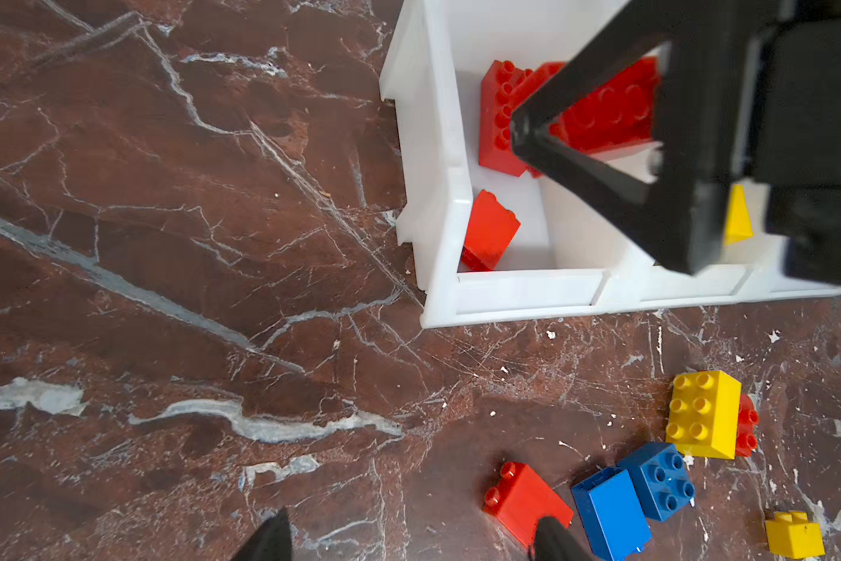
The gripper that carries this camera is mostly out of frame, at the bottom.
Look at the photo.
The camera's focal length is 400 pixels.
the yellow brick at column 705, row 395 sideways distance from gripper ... Right 19.2 cm
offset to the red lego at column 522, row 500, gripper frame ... Right 6.1 cm; down 9.3 cm; forward 8.7 cm
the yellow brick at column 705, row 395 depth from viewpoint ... 26.0 cm
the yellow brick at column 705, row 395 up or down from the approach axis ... Down
